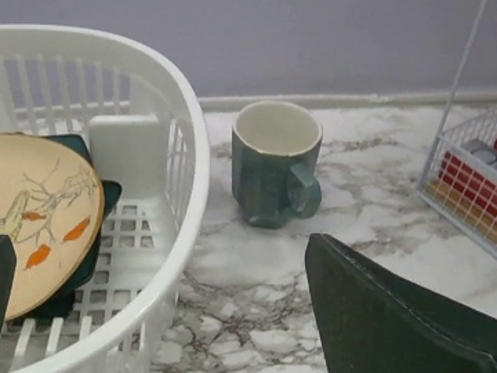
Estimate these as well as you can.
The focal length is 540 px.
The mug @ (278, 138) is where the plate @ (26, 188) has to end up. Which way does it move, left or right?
right

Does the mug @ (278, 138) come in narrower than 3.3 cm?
no

